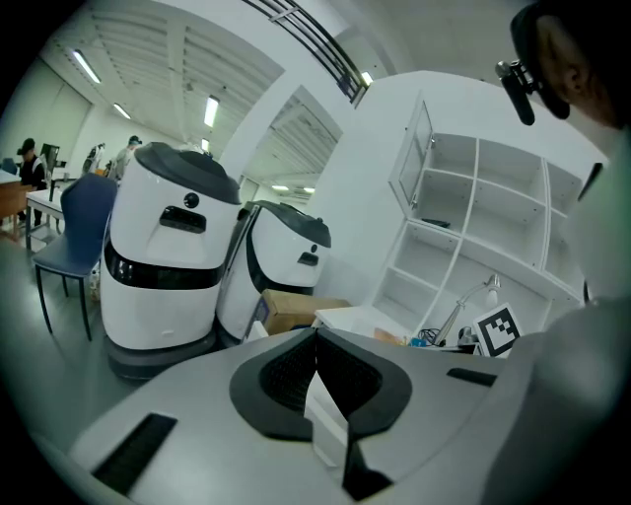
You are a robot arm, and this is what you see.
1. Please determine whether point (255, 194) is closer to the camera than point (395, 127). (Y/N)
N
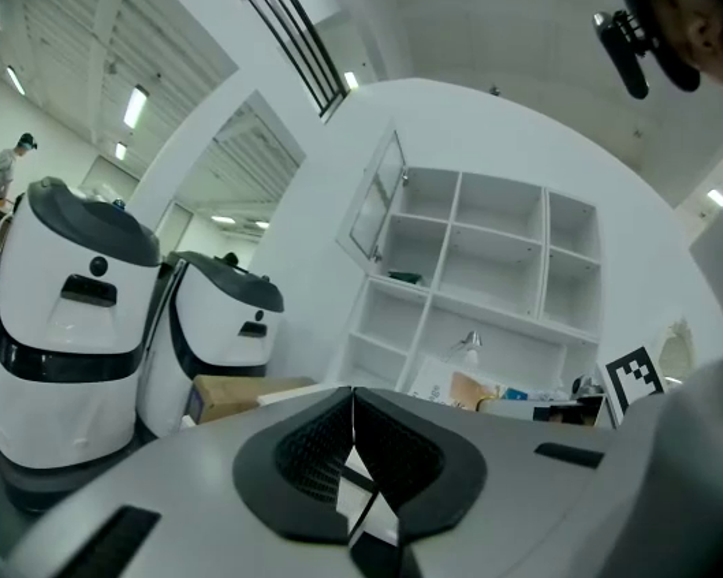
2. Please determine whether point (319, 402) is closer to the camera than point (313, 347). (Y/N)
Y
